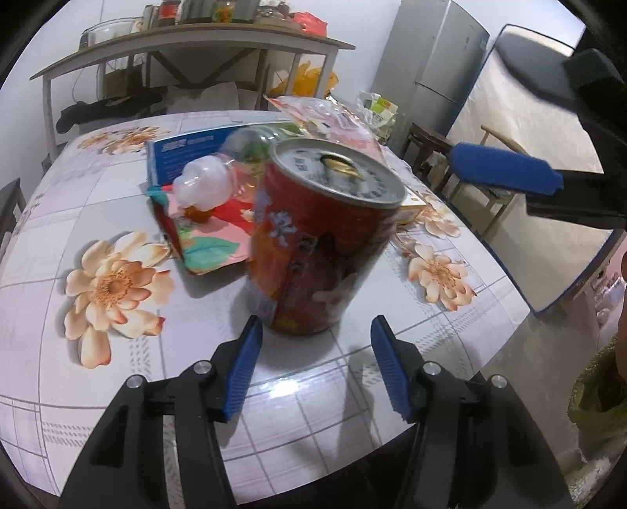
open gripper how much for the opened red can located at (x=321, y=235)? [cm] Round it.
6

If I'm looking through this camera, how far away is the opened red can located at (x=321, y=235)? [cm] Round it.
9

